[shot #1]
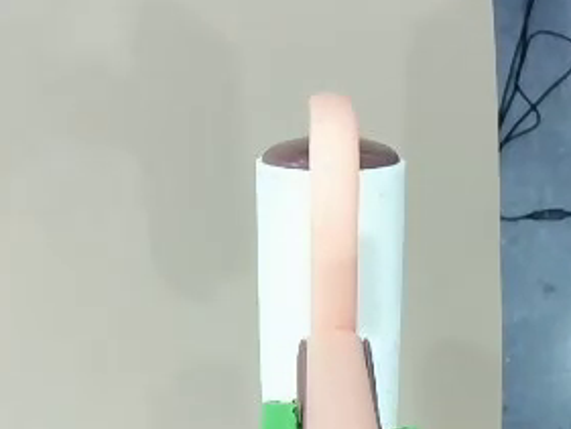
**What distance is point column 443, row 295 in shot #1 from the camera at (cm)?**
36.0 cm

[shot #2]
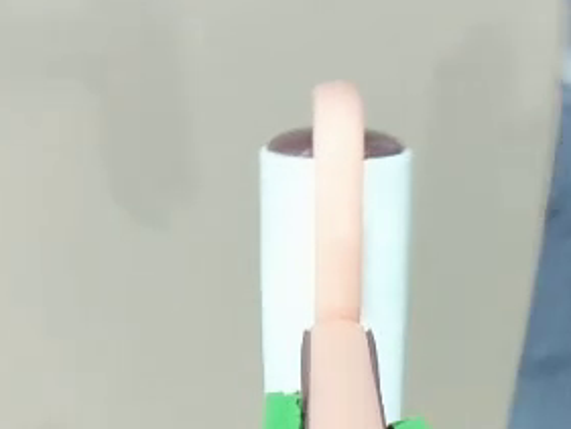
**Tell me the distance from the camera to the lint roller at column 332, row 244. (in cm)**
17.1 cm

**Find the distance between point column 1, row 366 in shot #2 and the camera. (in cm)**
43.6 cm

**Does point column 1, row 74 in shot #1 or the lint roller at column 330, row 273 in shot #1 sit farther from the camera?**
point column 1, row 74 in shot #1

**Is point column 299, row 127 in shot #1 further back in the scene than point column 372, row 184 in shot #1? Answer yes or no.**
yes

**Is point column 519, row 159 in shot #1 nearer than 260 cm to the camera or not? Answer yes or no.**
yes

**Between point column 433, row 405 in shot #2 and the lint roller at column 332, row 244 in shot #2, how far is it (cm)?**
29.3 cm

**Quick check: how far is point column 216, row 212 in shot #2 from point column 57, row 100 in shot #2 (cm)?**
12.6 cm

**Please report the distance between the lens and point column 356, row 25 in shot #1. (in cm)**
36.1 cm

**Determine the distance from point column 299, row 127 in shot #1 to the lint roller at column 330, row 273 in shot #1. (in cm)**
20.8 cm

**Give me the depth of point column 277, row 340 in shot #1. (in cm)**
19.9 cm

